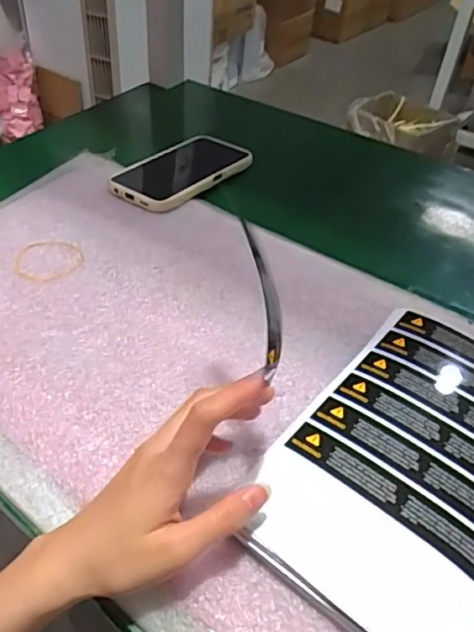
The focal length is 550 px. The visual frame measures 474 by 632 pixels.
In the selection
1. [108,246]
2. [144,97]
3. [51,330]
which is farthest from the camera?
[144,97]

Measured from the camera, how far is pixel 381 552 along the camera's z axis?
30.2 centimetres

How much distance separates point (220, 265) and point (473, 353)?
206 millimetres

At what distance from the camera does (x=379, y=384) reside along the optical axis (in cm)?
38.5

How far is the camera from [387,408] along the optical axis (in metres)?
0.37

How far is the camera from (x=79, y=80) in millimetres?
1765

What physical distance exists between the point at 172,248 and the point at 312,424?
0.22m

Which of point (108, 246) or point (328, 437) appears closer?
point (328, 437)

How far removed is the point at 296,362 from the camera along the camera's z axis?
0.42 meters

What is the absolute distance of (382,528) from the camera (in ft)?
1.02

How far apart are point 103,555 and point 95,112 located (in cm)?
62.1

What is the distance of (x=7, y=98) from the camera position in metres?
1.76

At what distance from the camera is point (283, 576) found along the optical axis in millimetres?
303

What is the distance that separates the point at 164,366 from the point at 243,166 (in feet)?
1.03

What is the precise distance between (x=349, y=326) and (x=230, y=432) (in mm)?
144

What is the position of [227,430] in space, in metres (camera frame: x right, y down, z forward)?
(-0.008, 0.077, 0.371)

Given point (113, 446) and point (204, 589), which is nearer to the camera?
point (204, 589)

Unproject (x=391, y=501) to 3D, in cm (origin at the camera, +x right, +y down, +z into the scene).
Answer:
(8.5, 10.4, 32.2)

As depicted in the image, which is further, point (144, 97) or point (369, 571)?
point (144, 97)

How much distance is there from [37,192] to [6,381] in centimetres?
26.2

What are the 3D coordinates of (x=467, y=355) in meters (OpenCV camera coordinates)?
(0.159, 0.028, 0.410)

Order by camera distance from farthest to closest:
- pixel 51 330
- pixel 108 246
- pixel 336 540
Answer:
pixel 108 246
pixel 51 330
pixel 336 540

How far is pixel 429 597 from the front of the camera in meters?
0.29
